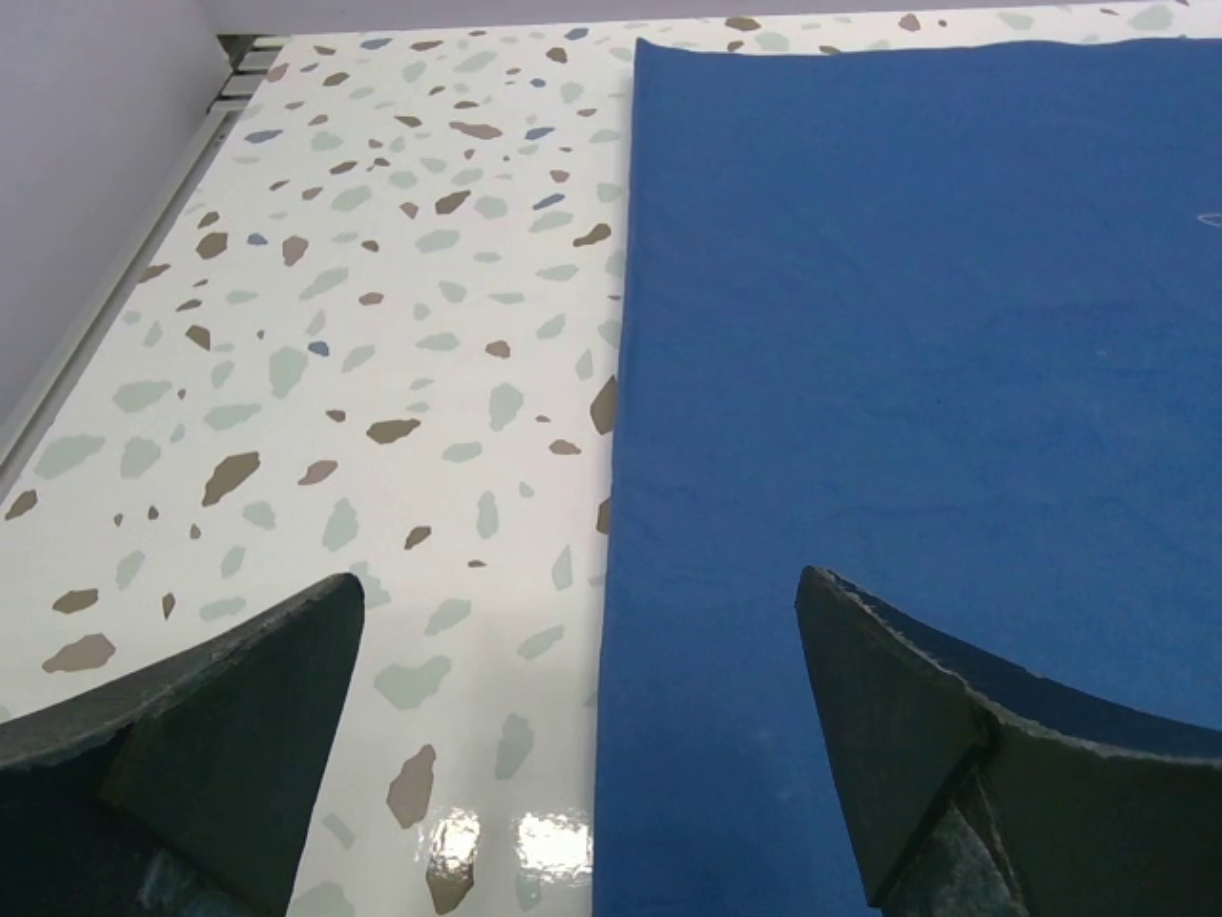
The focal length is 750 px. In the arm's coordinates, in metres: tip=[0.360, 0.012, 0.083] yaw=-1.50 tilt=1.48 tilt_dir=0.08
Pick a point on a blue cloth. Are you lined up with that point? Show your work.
Blue cloth: pixel (923, 358)
Where the gripper would land, going straight down: (613, 705)
Error right in the picture ~ 0.112 m
Error up in the picture ~ 0.122 m
Picture right, in the arm's axes = (cos(yaw), sin(yaw)) = (cos(-1.50), sin(-1.50)) = (0.071, -0.997)
Picture up, in the arm's axes = (-sin(yaw), cos(yaw)) = (0.997, 0.071)
Move = error right * picture right + error up * picture up = 0.112 * (0.071, -0.997) + 0.122 * (0.997, 0.071) = (0.130, -0.103) m
New position = tip + move = (0.360, 0.012) + (0.130, -0.103) = (0.490, -0.091) m
Distance to move = sqrt(0.130**2 + (-0.103)**2) = 0.166 m
Lined up (within 0.02 m)? 0.166 >= 0.02, so no
